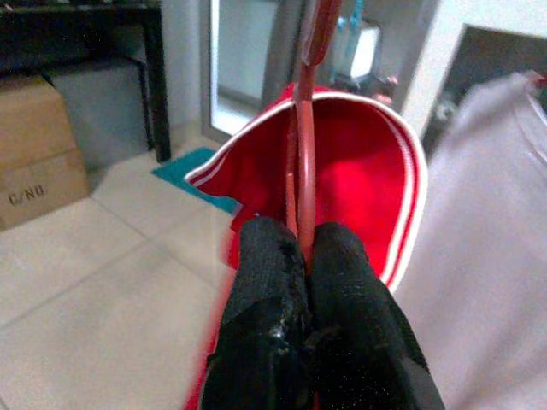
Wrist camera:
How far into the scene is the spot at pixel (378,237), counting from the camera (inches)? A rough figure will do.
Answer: That's 5 inches.
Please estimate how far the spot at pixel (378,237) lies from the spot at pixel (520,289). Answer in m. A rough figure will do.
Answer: Just about 0.25 meters.
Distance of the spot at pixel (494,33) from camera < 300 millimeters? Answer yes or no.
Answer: No.
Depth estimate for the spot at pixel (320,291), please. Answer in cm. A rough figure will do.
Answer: Close to 7 centimeters.
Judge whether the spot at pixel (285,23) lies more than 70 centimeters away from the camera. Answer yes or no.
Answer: Yes.
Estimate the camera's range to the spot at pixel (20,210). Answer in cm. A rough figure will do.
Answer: Depth: 115 centimeters.
